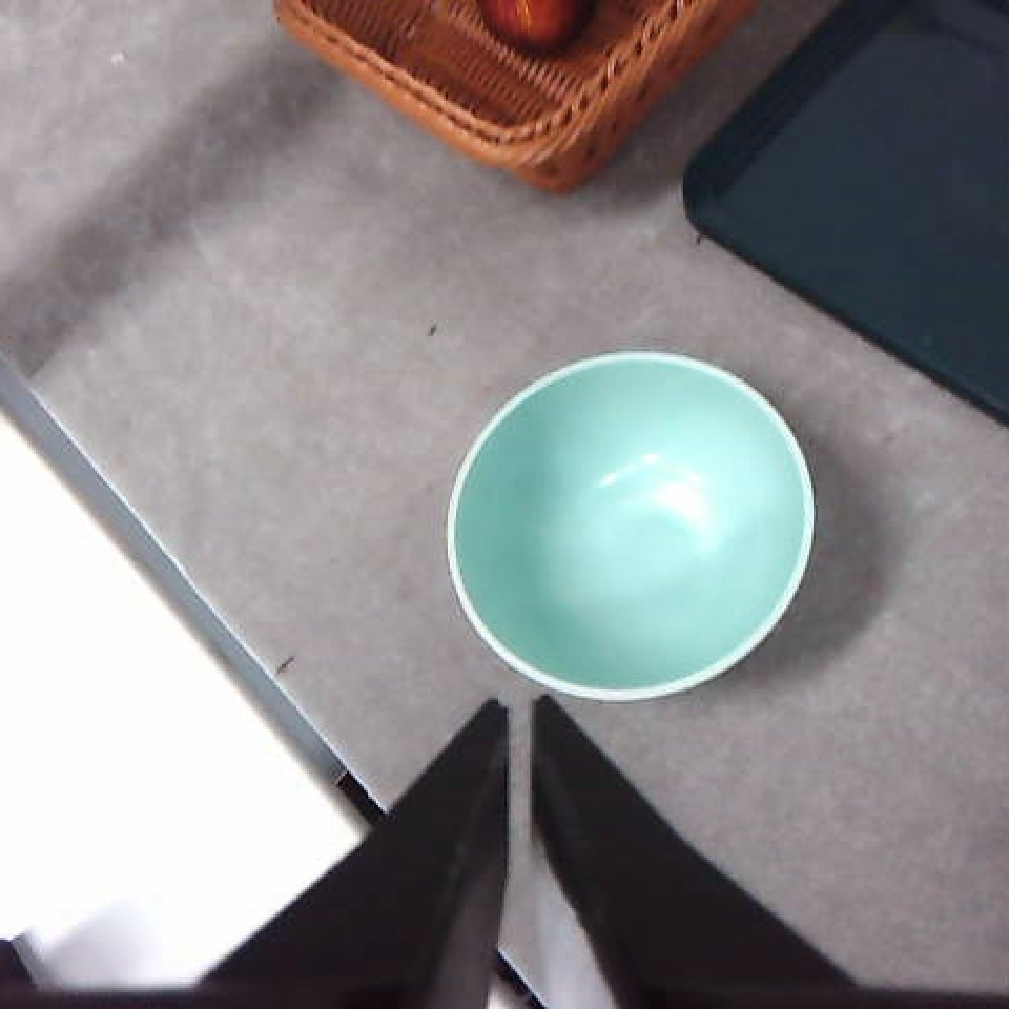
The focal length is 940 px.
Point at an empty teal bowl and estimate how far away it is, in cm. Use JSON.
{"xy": [633, 522], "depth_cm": 36.3}
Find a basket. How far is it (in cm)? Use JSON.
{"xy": [520, 95], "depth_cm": 45.3}
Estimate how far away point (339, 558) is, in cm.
39.5
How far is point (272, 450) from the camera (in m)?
0.425
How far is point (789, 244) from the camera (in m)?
0.387
